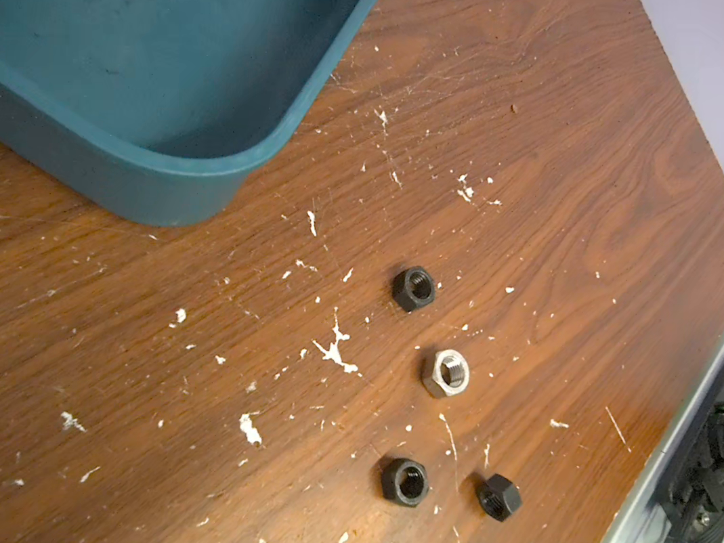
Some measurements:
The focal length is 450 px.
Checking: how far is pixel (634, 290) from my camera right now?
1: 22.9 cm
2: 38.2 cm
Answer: 2: 38.2 cm
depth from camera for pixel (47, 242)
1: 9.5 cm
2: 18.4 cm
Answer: 2: 18.4 cm
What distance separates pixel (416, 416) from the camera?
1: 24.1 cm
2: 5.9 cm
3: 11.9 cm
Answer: 1: 24.1 cm
